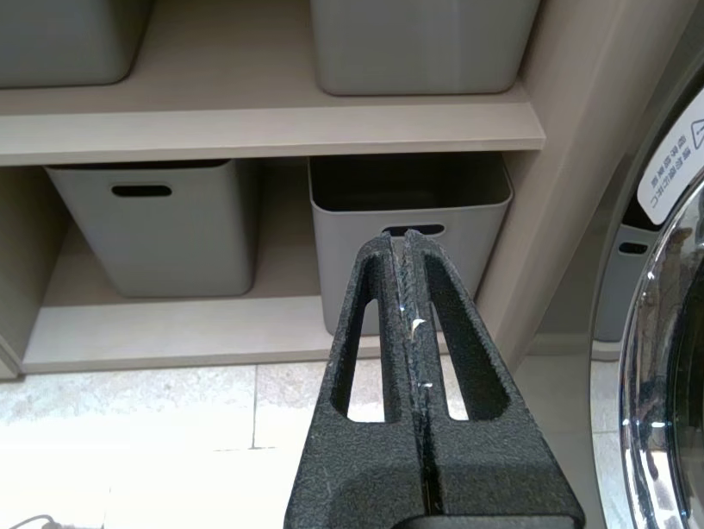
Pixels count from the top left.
* **distance camera to point [195, 447]:** 834 mm
* **point [467, 171] behind point [62, 96] (depth):** 188 mm
* **depth of point [154, 527]:** 758 mm
* **point [686, 438] camera distance:** 431 mm
